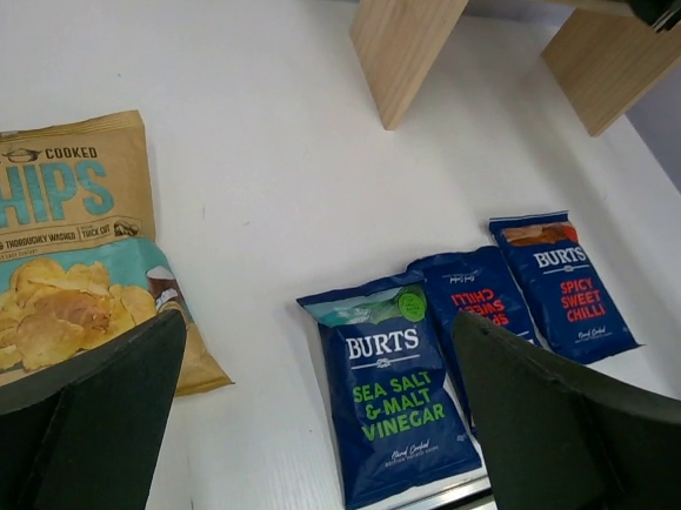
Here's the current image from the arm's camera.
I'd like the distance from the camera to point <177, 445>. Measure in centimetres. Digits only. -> 36.1
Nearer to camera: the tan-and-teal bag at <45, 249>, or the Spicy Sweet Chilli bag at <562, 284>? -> tan-and-teal bag
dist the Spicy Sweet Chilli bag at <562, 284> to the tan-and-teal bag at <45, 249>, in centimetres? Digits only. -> 52.8
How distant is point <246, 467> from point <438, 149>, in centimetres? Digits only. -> 46.4
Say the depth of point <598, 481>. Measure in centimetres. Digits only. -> 7.3
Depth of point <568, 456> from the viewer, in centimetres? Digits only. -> 8.2
